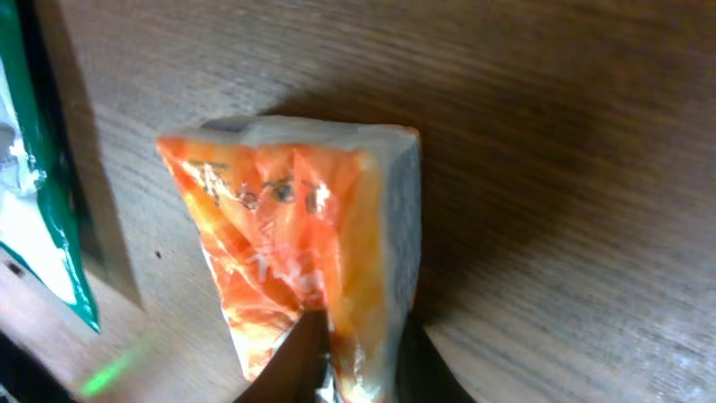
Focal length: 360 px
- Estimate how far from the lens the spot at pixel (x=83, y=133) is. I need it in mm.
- ~143 millimeters
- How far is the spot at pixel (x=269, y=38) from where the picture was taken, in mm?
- ~84 millimeters
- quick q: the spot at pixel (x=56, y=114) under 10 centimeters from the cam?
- nope
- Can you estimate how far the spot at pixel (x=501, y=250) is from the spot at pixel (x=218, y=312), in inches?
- ~4.5 inches
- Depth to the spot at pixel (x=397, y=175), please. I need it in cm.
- ~6.7 centimeters
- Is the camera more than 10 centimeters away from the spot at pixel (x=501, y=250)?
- nope
